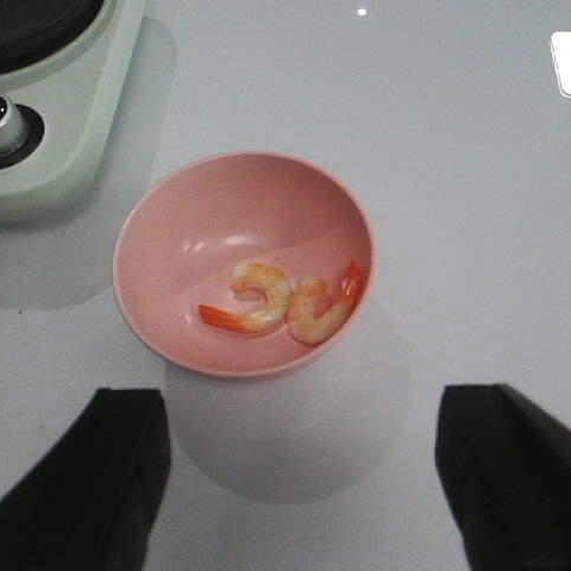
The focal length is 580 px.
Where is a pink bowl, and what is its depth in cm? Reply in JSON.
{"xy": [231, 208], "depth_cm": 34.6}
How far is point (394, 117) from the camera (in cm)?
42.2
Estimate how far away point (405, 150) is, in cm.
40.7
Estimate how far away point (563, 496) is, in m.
0.081
